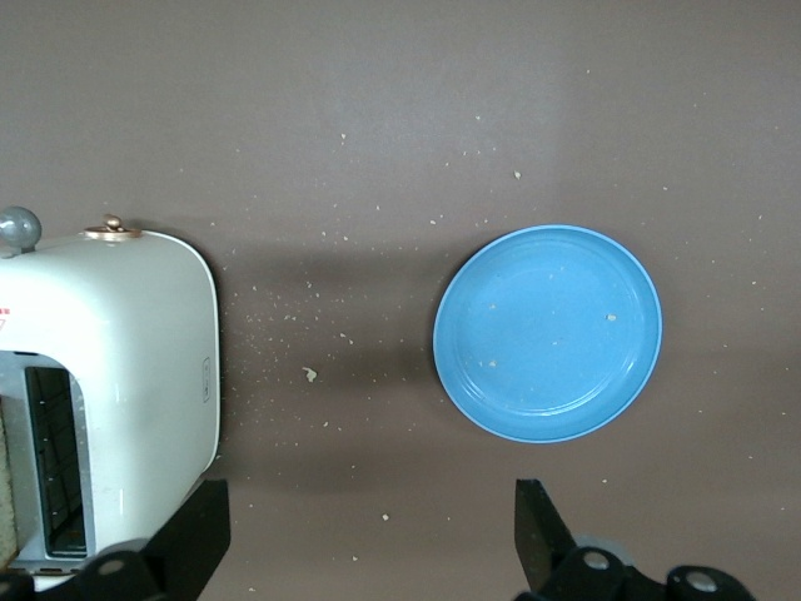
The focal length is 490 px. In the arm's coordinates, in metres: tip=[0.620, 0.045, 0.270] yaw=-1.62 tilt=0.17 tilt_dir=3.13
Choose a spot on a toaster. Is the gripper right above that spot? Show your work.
Toaster: pixel (109, 332)
Spot straight below the gripper: (390, 295)
Error right in the image ≈ -0.158 m
Error up in the image ≈ 0.019 m (measured parallel to the ground, though from here the point appears below the landing spot)
Image right, in the arm's axes = (cos(yaw), sin(yaw)) = (cos(-1.62), sin(-1.62)) = (-0.049, -0.999)
Image up, in the arm's axes = (-sin(yaw), cos(yaw)) = (0.999, -0.049)
Move = error right × image right + error up × image up = -0.158 × (-0.049, -0.999) + 0.019 × (0.999, -0.049) = (0.027, 0.157) m
Goal = tip + move = (0.620, 0.045) + (0.027, 0.157) = (0.647, 0.202) m
Length of the move = √(0.027² + 0.157²) = 0.159 m
Lined up (within 0.02 m)? 0.159 ≥ 0.02, so no
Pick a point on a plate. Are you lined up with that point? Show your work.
Plate: pixel (548, 322)
Spot straight below the gripper: (390, 295)
Error right in the image ≈ 0.141 m
Error up in the image ≈ -0.026 m
Image right, in the arm's axes = (cos(yaw), sin(yaw)) = (cos(-1.62), sin(-1.62)) = (-0.049, -0.999)
Image up, in the arm's axes = (-sin(yaw), cos(yaw)) = (0.999, -0.049)
Move = error right × image right + error up × image up = 0.141 × (-0.049, -0.999) + (-0.026) × (0.999, -0.049) = (-0.033, -0.140) m
Goal = tip + move = (0.620, 0.045) + (-0.033, -0.140) = (0.587, -0.095) m
Length of the move = √((-0.033)² + (-0.140)²) = 0.144 m
Lined up (within 0.02 m)? 0.144 ≥ 0.02, so no
